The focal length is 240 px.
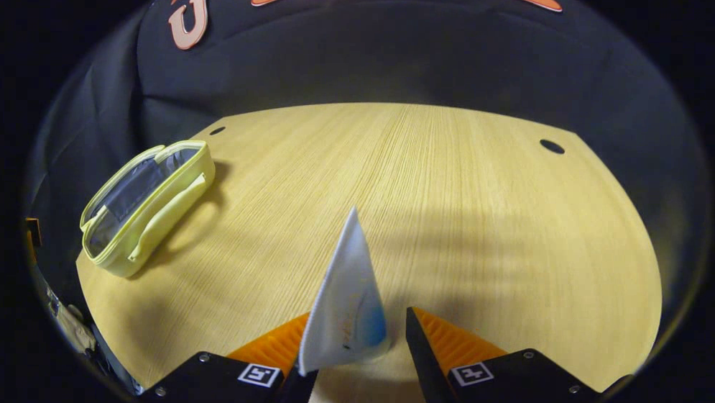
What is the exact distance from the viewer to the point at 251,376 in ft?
0.18

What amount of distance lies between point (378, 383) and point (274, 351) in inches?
3.69

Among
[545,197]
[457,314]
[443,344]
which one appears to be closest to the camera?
[443,344]

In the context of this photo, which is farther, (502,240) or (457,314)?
(502,240)

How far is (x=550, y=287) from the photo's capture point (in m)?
0.14

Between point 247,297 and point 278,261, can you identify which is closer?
point 247,297

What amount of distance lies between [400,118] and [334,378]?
1.530 ft

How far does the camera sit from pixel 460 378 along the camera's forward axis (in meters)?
0.05

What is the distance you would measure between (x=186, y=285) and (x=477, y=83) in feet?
2.05

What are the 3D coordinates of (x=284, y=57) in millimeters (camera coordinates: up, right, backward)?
(403, -178, -444)

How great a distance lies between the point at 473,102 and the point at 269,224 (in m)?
0.48

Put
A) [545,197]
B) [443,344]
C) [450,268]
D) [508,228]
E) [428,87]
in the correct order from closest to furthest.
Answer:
1. [443,344]
2. [450,268]
3. [508,228]
4. [545,197]
5. [428,87]

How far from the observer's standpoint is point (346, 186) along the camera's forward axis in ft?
0.95

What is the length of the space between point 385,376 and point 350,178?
25.5cm

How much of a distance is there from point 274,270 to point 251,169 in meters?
0.23

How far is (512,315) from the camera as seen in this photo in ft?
0.45

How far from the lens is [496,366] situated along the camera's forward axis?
5.6 cm

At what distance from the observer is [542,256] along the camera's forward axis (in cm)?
17.2

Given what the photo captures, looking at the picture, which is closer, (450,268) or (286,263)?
(450,268)

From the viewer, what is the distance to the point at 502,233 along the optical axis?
7.97 inches

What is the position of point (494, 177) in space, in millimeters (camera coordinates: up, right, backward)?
(39, 181, -268)

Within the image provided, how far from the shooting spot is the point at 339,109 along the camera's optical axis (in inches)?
20.09

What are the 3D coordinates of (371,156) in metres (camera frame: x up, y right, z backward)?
(0.075, 0.020, -0.335)
